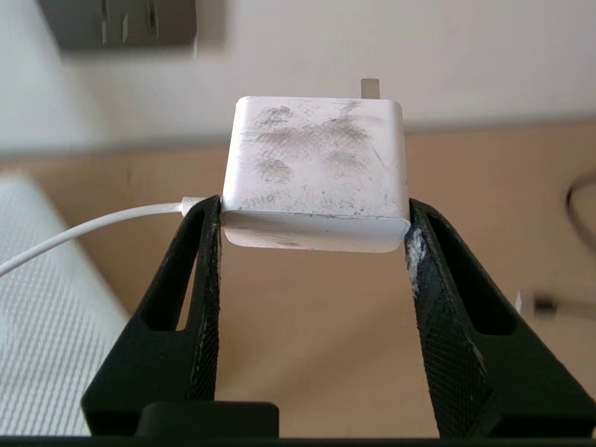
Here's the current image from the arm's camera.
Q1. Seen from the camera, which is farther off, the point at (75, 167) or the point at (158, 94)?
A1. point at (75, 167)

Q2. depth of the point at (161, 121)
(in millimetres) No need to be exact. Just the number.
A2. 343

Q3. How do the point at (505, 156) and the point at (231, 38) compare, which is closer to the camera?
A3. point at (231, 38)

Q4. Between the point at (505, 156) and the point at (75, 167), what's the distance in millimetres? No need to be exact. Just the number.
A4. 461

Q5. How far back from the lens is the point at (562, 30) in millimetres? No need to be exact. Just the number.
A5. 398

Q6. Report the depth value at the point at (116, 232). (in millimetres) No need to be exact. Just the number.
A6. 353

Q7. In three-dimensional space, how far apart are the point at (231, 38) and the point at (562, 30) in millimetres? No need to be exact. Just the number.
A7. 324

